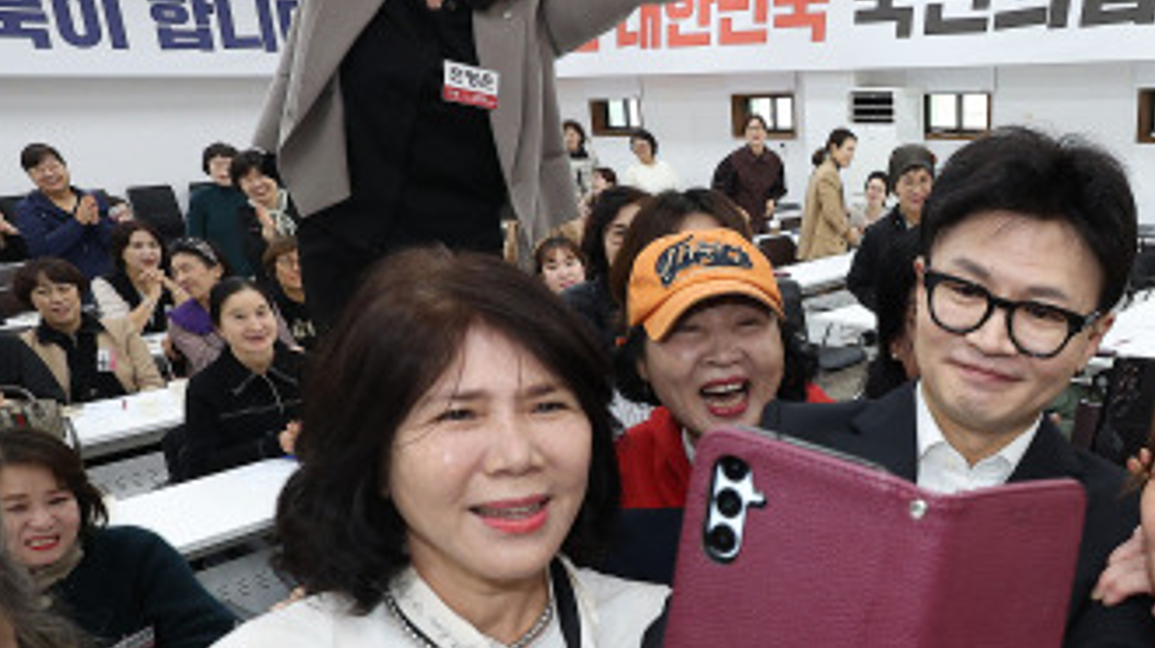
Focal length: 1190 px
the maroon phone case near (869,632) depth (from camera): 511 mm
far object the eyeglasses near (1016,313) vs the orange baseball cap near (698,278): the orange baseball cap
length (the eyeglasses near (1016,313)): 132 mm
